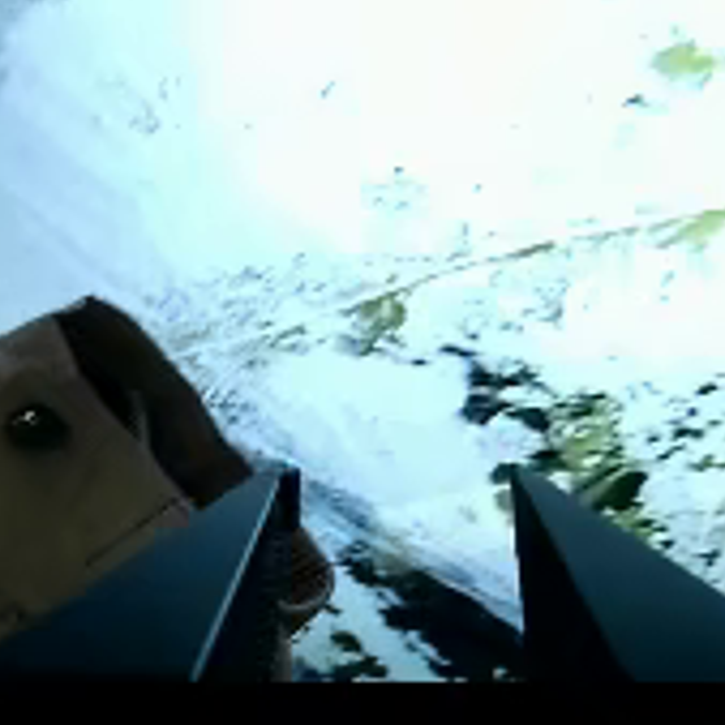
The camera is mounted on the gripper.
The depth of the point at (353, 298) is 12 inches.
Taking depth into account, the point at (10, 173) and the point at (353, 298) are 5 inches apart.
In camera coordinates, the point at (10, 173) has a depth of 12 inches.
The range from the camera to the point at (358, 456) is 12 inches.
